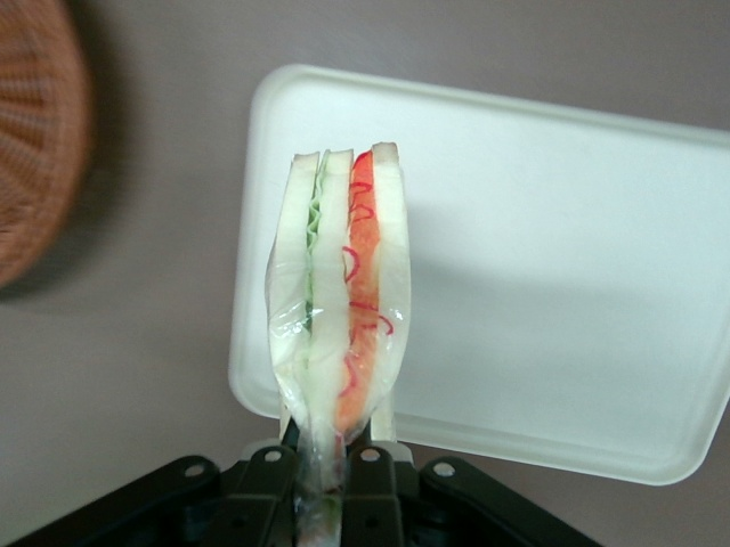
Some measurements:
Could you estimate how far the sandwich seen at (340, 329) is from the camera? 13.1 cm.
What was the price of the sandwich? The photo does not show what the sandwich cost.
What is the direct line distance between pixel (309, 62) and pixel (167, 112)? 10.9 cm.
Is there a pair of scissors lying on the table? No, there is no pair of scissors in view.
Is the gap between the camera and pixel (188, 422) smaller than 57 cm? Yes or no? Yes.
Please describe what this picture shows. A black gripper holds a sandwich in clear wrapping above a white tray on a grey surface, with part of a round brown woven object at the left edge.
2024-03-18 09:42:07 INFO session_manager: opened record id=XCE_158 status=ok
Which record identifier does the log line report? The log line reports the record identifier XCE_158.
